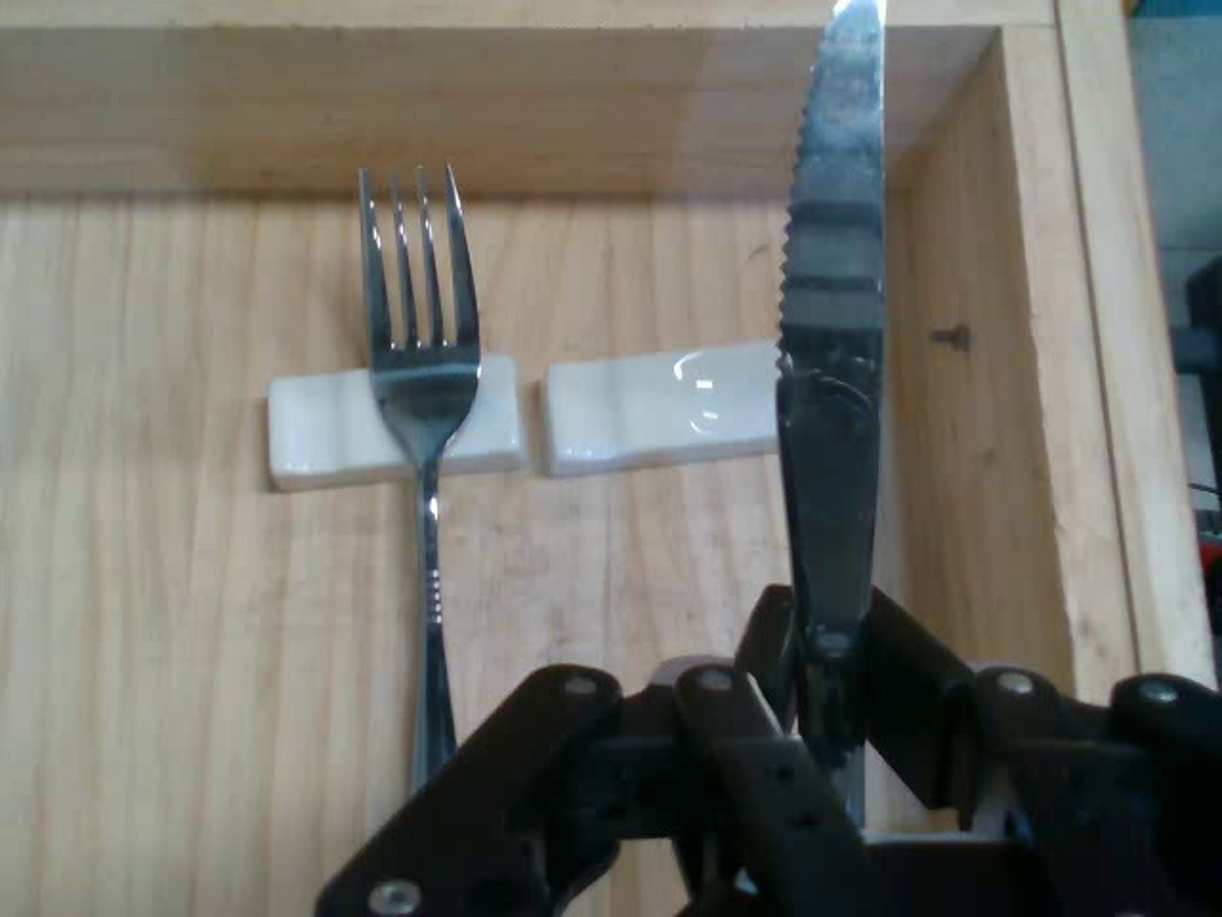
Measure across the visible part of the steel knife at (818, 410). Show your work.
Physical size ≈ 1.5 cm
Edge pixels: (776, 408), (881, 413)
Apparent size = √((881 − 776)² + (413 − 408)²) = 105 px
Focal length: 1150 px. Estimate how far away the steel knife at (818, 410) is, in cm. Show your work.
Depth = focal length × physical size / apparent size = 1150 × 1.5 / 105 = 16.4 cm
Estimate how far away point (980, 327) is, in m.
0.312
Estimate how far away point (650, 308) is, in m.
0.374
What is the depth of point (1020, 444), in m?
0.287
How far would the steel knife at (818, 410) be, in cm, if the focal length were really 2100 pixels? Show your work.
Depth = focal length × physical size / apparent size = 2100 × 1.5 / 105 = 30.0 cm
